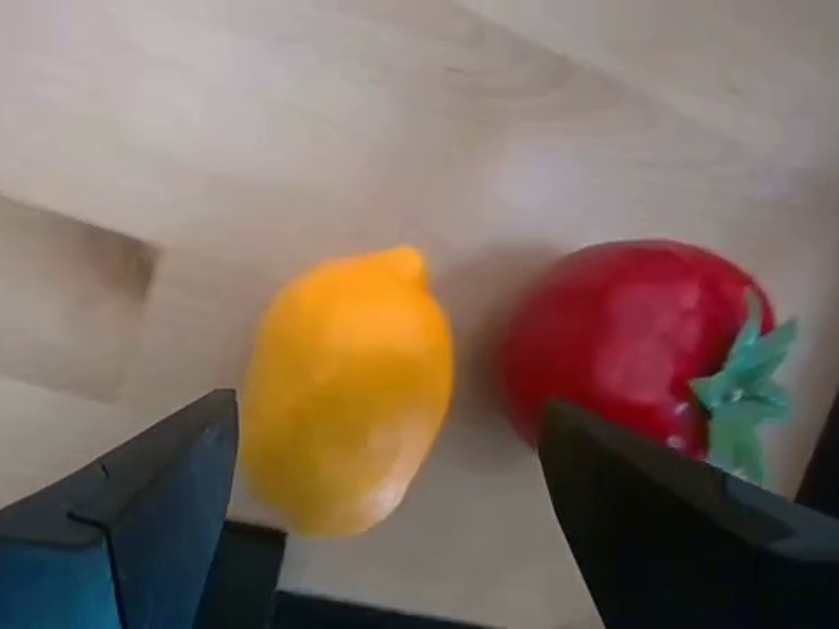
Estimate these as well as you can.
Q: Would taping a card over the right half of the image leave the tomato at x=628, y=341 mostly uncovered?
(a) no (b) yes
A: a
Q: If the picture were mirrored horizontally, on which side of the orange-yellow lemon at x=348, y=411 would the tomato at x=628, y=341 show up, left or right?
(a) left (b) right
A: a
